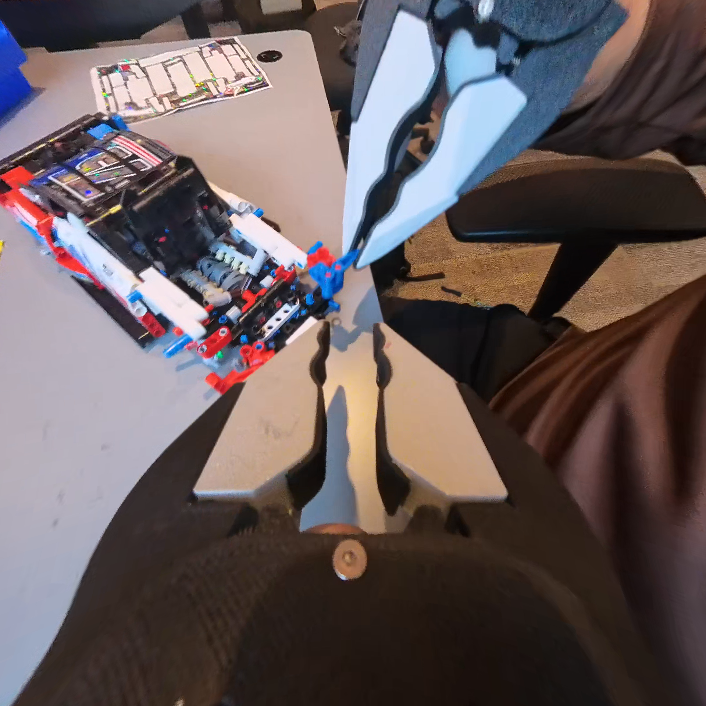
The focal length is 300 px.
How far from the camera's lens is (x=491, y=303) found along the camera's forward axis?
40.98 inches

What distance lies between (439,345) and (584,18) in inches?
9.15

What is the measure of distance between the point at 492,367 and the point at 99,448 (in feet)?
1.031

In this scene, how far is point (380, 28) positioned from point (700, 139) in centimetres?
23.2

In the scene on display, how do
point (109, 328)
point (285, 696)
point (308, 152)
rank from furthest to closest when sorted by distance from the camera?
point (308, 152) > point (109, 328) > point (285, 696)

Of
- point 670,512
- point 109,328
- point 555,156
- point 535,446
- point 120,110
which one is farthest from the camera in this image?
point 555,156

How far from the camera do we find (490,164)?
0.131 metres

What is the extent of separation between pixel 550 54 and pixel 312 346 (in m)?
0.142

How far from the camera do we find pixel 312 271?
168 mm

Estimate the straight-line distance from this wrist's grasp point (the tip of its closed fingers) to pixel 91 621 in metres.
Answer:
0.127

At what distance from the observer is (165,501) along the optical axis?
62 millimetres

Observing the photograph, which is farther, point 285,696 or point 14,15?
point 14,15

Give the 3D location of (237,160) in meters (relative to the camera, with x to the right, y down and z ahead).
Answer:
(-0.121, -0.201, 0.309)

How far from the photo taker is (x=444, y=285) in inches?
42.43

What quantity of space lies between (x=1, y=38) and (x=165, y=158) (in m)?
0.364

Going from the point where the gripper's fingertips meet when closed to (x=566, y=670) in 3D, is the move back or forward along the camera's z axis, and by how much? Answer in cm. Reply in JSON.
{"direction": "back", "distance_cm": 11.3}

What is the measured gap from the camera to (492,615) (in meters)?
0.044

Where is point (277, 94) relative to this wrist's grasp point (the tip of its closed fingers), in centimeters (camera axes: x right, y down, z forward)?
(-9.2, -30.4, 21.3)

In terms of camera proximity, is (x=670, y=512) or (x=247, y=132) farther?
(x=247, y=132)

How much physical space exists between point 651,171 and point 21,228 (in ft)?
1.892

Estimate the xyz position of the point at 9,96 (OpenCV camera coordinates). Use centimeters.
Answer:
(-40.6, -30.4, 35.1)

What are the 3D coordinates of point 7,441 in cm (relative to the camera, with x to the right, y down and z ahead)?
(-21.9, 5.6, 18.8)

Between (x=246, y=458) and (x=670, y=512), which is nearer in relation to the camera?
(x=246, y=458)

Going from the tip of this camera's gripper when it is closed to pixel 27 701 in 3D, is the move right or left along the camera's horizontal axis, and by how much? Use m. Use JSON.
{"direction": "left", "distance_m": 0.043}

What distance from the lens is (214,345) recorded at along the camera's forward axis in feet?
0.607

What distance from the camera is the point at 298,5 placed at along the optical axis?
468mm

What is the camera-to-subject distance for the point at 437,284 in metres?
1.080
